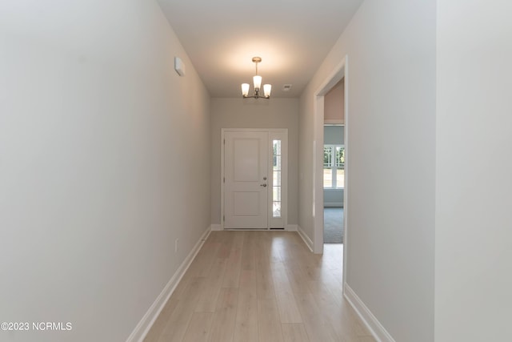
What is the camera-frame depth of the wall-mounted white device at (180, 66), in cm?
285.0
